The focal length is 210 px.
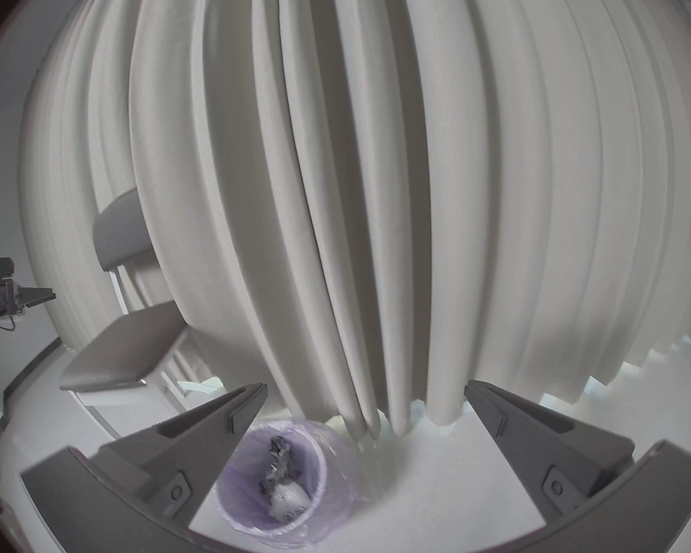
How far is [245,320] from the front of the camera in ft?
1.67

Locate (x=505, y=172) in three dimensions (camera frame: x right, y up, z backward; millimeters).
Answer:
(233, 155, -247)

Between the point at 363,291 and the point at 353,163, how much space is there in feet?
0.67

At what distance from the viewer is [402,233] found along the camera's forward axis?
0.29 m

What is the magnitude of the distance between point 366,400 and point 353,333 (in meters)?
0.18

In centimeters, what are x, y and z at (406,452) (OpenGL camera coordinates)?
(15.8, -48.2, -46.7)

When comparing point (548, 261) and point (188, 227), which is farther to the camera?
point (188, 227)

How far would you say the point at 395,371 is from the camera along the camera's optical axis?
376 millimetres

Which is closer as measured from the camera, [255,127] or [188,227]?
[255,127]

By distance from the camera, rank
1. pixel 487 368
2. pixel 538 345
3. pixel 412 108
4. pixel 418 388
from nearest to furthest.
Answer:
pixel 412 108 < pixel 538 345 < pixel 487 368 < pixel 418 388

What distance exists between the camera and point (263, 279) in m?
0.39

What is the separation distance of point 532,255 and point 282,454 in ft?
1.98

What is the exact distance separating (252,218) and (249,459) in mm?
480

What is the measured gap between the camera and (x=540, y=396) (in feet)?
1.17

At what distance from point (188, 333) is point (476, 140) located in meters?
0.70

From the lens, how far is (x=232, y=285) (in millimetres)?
474

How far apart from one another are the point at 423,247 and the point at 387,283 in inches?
4.02

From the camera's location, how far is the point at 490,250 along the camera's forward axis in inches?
11.79

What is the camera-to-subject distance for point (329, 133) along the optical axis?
0.890 feet

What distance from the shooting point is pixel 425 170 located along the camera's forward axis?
0.30 meters

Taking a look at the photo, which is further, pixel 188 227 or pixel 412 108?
pixel 188 227

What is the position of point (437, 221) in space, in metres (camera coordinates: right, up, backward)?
(0.141, 0.086, -0.309)

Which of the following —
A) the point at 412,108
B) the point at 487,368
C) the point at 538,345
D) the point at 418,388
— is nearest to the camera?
the point at 412,108
